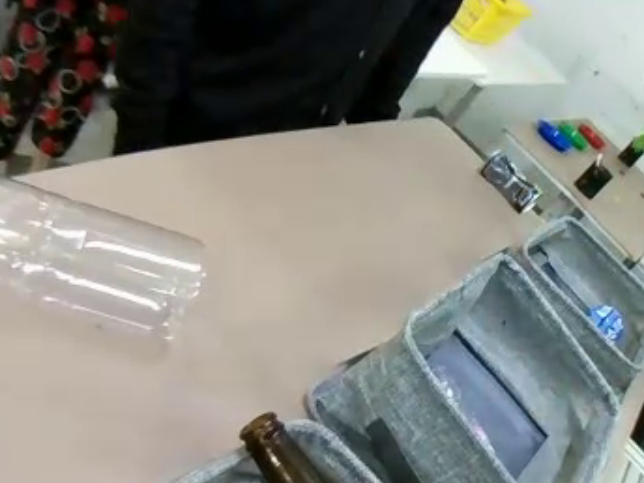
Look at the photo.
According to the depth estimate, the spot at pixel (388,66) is 109.8cm from the camera.
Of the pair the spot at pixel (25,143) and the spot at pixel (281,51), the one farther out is the spot at pixel (25,143).
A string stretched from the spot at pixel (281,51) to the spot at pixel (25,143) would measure 120.9cm.
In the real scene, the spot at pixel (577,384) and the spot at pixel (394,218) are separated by 31.6cm, point to point.
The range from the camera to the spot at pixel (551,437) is 69.4cm.
